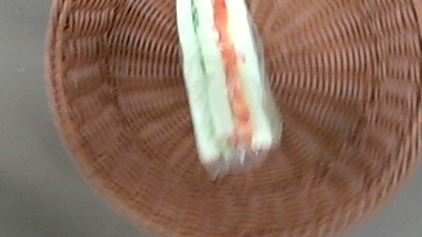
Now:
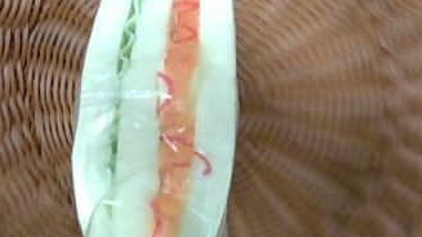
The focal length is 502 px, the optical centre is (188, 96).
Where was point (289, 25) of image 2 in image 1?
[298, 7]
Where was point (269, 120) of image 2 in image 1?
[291, 77]
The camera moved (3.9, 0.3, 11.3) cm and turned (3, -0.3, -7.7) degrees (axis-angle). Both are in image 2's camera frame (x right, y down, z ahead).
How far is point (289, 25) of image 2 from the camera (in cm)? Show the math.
In image 1: (298, 7)
Lens distortion: small
Corrected for the turn = (298, 7) rotated by (-3, 0.3, 7.7) degrees = (309, 49)
Shift in y = 49 − 25 = 24 px
Pixels from centre = 49 − 96 = -47 px
Depth = (focal length × move down − pixels from centre × move ahead) / shift = (502 × 0.3 − (-47) × 11.3) / 24 = (150.6 − (-531.1)) / 24 = 681.7 / 24 = 28.4 cm
